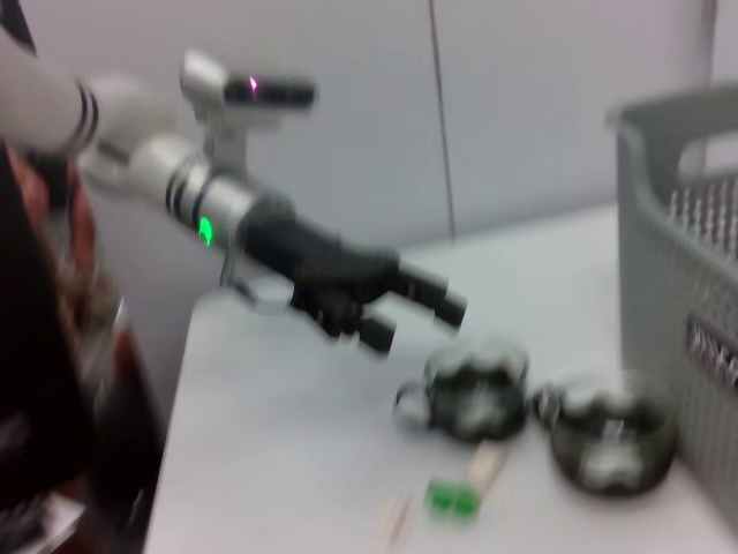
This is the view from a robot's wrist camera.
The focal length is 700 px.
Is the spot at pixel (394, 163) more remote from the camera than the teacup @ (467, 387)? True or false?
True
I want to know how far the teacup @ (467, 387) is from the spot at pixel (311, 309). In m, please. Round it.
0.13
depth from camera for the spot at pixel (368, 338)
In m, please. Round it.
0.51
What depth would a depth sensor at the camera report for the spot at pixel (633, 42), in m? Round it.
0.78
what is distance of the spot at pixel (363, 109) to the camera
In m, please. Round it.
0.78
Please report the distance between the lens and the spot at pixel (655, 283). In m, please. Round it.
0.42
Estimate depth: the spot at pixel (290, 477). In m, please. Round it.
0.51
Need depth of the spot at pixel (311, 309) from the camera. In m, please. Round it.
0.52
